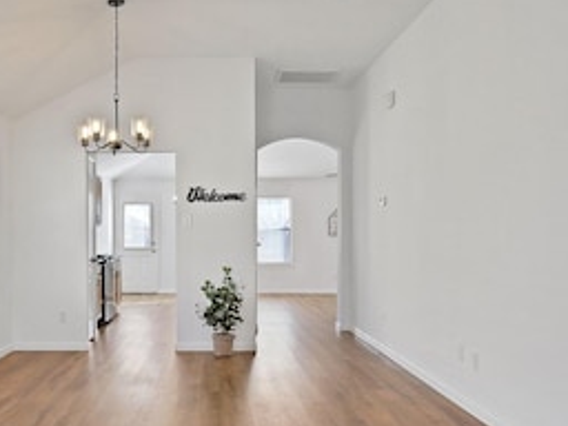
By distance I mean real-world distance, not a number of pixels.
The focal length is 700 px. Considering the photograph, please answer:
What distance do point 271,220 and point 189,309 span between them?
737 centimetres

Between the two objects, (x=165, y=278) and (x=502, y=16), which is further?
(x=165, y=278)

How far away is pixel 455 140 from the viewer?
5453mm

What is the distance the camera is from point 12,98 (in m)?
6.70

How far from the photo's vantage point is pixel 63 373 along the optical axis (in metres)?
6.04

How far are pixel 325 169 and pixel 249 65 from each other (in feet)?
22.1

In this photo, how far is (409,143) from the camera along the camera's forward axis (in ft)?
21.9

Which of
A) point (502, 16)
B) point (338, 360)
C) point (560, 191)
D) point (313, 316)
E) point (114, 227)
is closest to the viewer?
point (560, 191)

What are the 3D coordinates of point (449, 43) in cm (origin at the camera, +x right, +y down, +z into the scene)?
(122, -128, 560)

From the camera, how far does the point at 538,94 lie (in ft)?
13.6

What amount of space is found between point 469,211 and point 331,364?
2346mm

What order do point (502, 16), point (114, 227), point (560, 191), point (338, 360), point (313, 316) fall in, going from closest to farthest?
point (560, 191) → point (502, 16) → point (338, 360) → point (313, 316) → point (114, 227)

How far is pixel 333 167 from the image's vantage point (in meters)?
14.0

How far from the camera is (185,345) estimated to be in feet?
24.5

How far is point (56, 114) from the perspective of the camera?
7.39m

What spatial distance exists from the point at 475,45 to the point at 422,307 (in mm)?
2286

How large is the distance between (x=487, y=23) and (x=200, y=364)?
389 centimetres

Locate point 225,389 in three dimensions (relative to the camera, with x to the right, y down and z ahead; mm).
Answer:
(-492, 1441, 5620)

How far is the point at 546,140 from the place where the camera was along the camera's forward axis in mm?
4018

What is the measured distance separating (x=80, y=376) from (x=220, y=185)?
2.62 meters

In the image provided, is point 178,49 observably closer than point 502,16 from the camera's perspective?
No

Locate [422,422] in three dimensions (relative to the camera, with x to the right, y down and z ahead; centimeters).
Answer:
(90, 140, 473)
